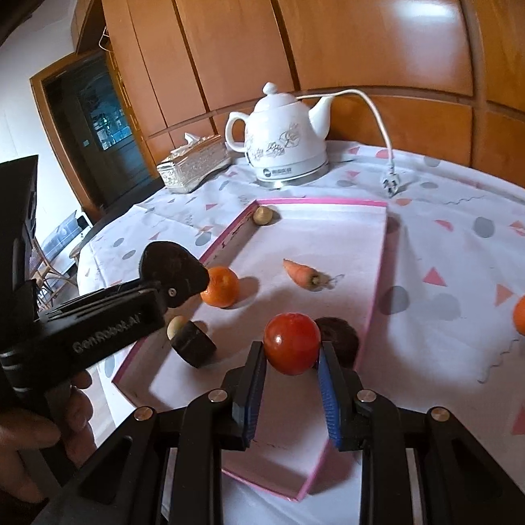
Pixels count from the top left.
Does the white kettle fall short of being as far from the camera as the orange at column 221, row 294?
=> no
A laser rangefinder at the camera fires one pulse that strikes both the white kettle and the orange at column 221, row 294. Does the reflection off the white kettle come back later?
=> yes
